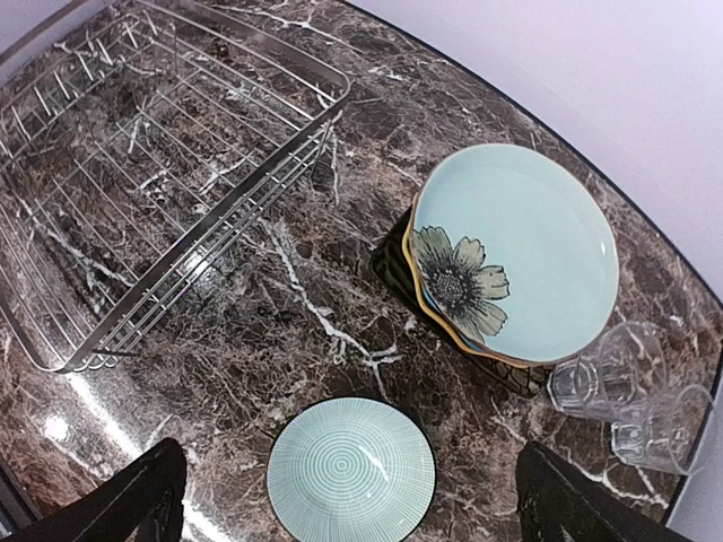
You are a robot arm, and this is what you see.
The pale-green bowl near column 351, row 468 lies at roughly 24.5 cm from the camera.
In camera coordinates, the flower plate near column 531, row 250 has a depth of 30.6 cm.
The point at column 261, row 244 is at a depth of 34.4 cm.
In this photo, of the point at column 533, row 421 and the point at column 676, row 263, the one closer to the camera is the point at column 533, row 421.
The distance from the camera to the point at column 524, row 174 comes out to 32.2 cm.
